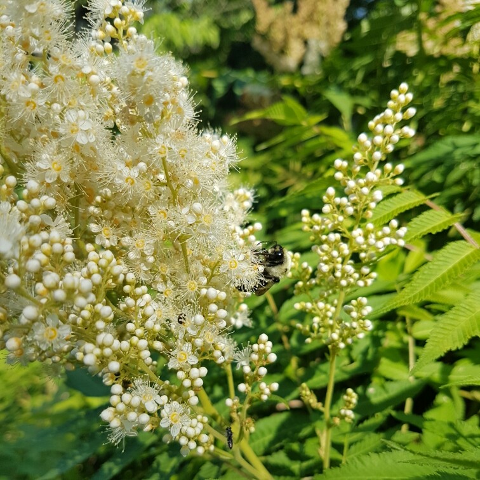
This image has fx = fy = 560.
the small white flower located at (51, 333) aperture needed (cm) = 1.1
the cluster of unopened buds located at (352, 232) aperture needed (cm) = 3.6
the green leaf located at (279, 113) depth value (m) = 0.287
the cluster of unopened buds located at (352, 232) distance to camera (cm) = 19.0
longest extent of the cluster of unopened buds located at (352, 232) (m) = 0.092
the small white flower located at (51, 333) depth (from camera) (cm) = 15.1
